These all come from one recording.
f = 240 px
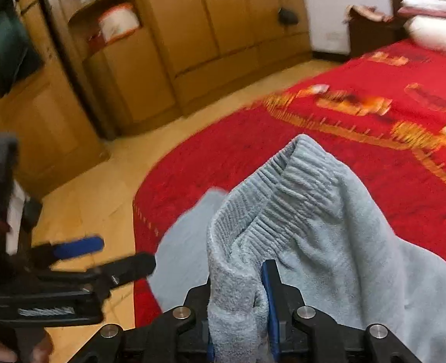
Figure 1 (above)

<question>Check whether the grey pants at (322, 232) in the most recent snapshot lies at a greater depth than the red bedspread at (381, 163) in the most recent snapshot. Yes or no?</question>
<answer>No.</answer>
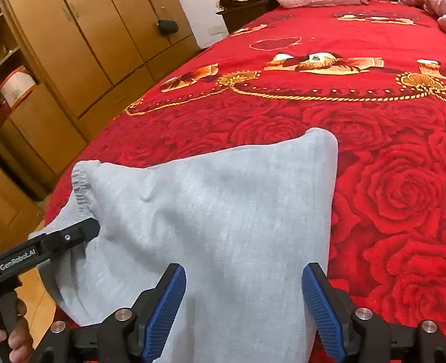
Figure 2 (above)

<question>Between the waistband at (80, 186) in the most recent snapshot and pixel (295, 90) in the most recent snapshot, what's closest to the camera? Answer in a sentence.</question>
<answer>Looking at the waistband at (80, 186) in the most recent snapshot and pixel (295, 90) in the most recent snapshot, the camera sits closer to the waistband at (80, 186) in the most recent snapshot.</answer>
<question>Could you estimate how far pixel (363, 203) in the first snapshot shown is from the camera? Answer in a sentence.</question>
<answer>Pixel (363, 203) in the first snapshot shown lies at roughly 106 mm from the camera.</answer>
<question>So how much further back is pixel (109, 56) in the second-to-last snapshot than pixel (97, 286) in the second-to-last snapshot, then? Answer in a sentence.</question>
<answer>Along the viewing axis, pixel (109, 56) in the second-to-last snapshot lies beyond pixel (97, 286) in the second-to-last snapshot by 1175 mm.</answer>
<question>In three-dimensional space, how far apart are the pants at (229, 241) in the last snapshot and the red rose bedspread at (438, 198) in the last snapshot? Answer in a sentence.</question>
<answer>In the real scene, the pants at (229, 241) in the last snapshot and the red rose bedspread at (438, 198) in the last snapshot are separated by 150 mm, point to point.</answer>
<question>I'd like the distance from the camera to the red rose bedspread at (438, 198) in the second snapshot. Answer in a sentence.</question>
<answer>The camera sees the red rose bedspread at (438, 198) in the second snapshot at a depth of 115 mm.</answer>
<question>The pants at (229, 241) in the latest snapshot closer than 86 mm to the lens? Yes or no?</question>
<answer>No.</answer>
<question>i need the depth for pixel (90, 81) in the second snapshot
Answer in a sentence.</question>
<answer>Pixel (90, 81) in the second snapshot sits 1457 mm from the camera.</answer>
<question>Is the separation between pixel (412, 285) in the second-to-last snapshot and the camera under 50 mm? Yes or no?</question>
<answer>No.</answer>
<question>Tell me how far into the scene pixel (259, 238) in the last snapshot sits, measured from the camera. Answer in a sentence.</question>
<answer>Pixel (259, 238) in the last snapshot is at a depth of 127 mm.</answer>
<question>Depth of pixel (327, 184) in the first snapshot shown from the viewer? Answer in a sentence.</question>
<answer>The range from the camera to pixel (327, 184) in the first snapshot shown is 112 mm.</answer>
